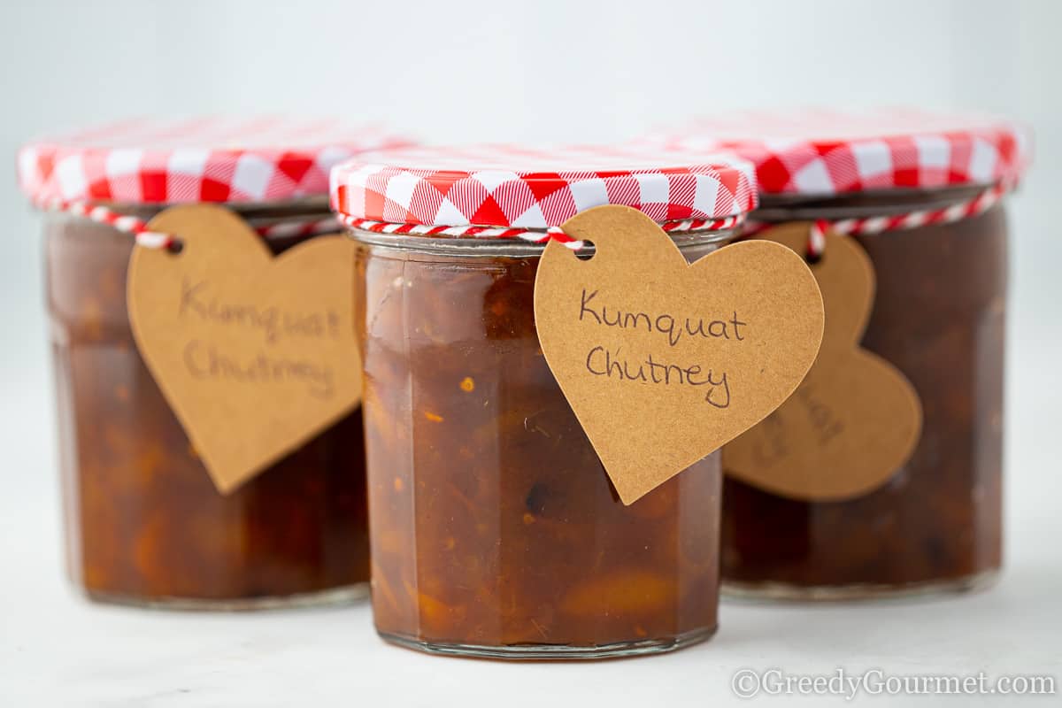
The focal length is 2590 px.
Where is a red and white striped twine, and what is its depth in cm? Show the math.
Position in the image: (527, 233)
Edges: (349, 227), (743, 219)
Size in the image = √((743 - 349)² + (227 - 219)²) = 394 px
True size ≈ 7.9 cm
Distance from the camera = focal length · true size / size in the image = 2590 · 7.9 / 394 = 51.9 cm
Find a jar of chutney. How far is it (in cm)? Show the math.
Position in the image: (506, 419)
Edges: (477, 150), (549, 656)
Size in the image = √((549 - 477)² + (656 - 150)²) = 511 px
True size ≈ 10.3 cm
Distance from the camera = focal length · true size / size in the image = 2590 · 10.3 / 511 = 52.2 cm
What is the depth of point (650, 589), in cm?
52.6
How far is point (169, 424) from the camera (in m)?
0.57
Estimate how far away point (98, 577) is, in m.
0.59
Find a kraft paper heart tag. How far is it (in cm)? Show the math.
Position in the image: (670, 340)
Edges: (538, 334), (817, 350)
Size in the image = √((817 - 538)² + (350 - 334)²) = 279 px
True size ≈ 5.5 cm
Distance from the camera = focal length · true size / size in the image = 2590 · 5.5 / 279 = 51.1 cm
